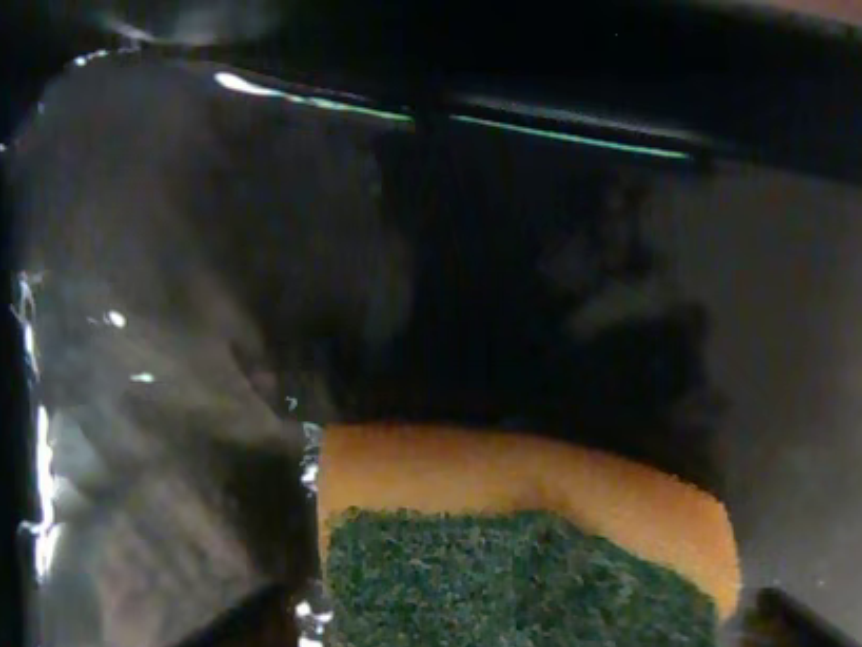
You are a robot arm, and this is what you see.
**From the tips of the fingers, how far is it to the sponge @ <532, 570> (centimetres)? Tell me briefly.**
Distance from the claw tips to the sponge @ <532, 570> is estimated at 1.7 cm.

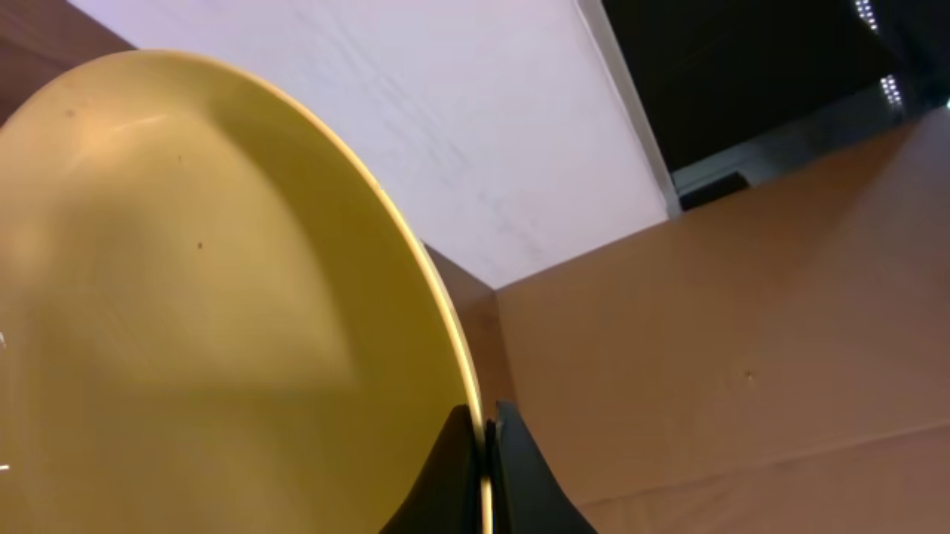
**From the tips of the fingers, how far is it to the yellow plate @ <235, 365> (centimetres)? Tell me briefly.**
Distance from the claw tips to the yellow plate @ <235, 365> is estimated at 7.7 cm.

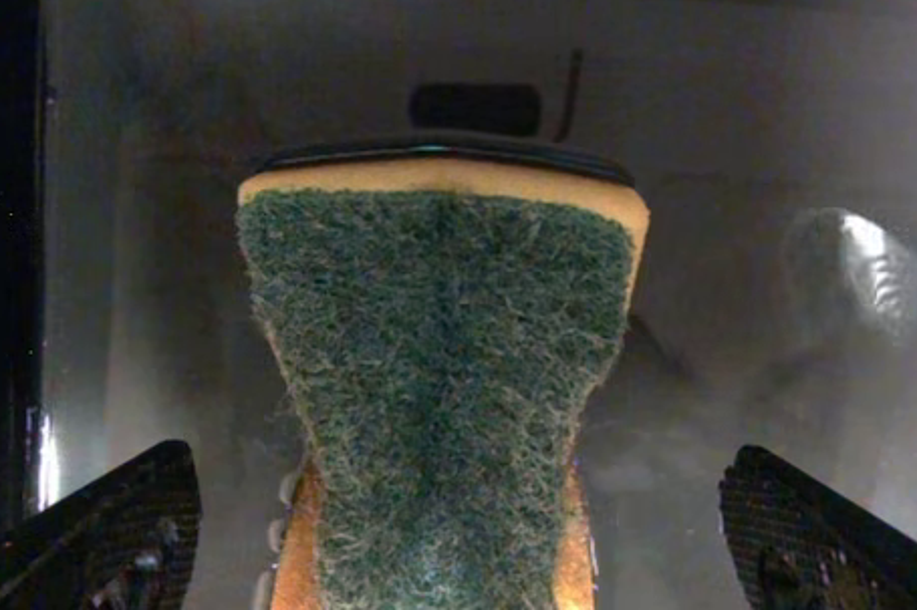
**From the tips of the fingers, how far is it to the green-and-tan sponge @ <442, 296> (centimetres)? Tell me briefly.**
Distance from the claw tips to the green-and-tan sponge @ <442, 296> is estimated at 3.1 cm.

